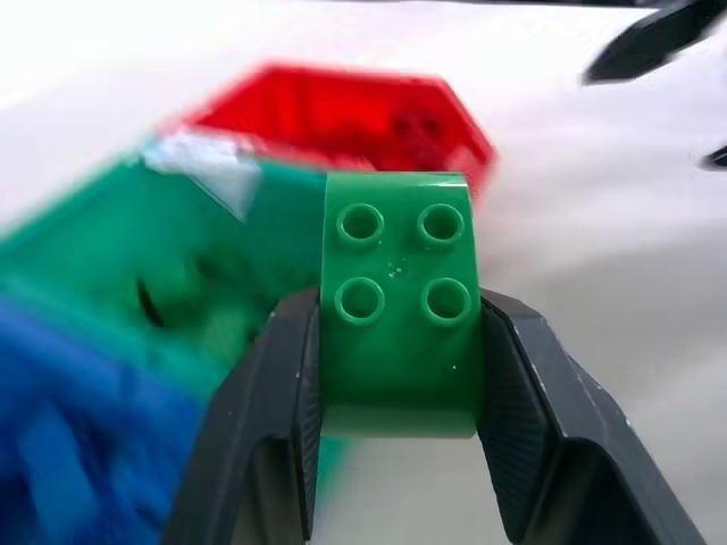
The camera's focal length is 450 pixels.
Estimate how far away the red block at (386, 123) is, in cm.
30.3
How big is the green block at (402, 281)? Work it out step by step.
Real size ≈ 5.2 cm
Endpoints: (402, 174), (402, 435)
Size in pixels = 435 − 174 = 261 px
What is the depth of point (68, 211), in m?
0.20
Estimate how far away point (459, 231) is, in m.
0.09
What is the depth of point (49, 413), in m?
0.18
